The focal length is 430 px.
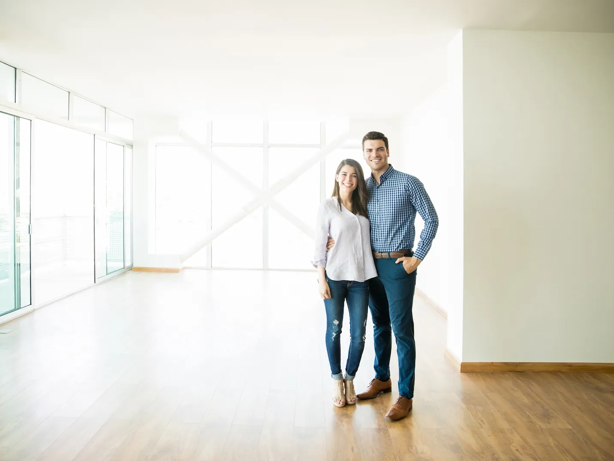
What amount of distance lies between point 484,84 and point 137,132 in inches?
239

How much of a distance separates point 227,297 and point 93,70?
10.3 feet

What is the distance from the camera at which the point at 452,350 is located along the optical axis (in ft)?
11.6

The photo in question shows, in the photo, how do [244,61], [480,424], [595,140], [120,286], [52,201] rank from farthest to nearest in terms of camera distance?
[120,286], [52,201], [244,61], [595,140], [480,424]

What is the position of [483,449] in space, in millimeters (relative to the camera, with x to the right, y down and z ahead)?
(910, 1123, 2197)

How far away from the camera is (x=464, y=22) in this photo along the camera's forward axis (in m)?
3.16

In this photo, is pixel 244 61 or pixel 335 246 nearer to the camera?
pixel 335 246

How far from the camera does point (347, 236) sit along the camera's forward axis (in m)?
2.52

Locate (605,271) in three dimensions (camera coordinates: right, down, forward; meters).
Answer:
(2.26, 0.31, 3.25)

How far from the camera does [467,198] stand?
10.7 ft

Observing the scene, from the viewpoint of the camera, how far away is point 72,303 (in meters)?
5.25

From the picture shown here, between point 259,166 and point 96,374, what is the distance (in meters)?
5.62

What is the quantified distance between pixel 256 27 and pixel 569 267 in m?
3.04

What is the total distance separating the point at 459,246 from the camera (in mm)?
3341

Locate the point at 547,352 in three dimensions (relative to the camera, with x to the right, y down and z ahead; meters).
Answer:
(1.85, 0.94, 3.29)

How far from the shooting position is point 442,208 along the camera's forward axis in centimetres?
524

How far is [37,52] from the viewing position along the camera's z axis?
3.99 meters

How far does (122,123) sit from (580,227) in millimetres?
6708

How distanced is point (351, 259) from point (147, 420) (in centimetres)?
150

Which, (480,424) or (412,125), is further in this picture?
(412,125)

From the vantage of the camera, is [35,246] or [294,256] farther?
[294,256]

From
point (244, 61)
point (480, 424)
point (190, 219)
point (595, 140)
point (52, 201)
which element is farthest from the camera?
point (190, 219)

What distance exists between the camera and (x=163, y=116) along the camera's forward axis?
7259 millimetres
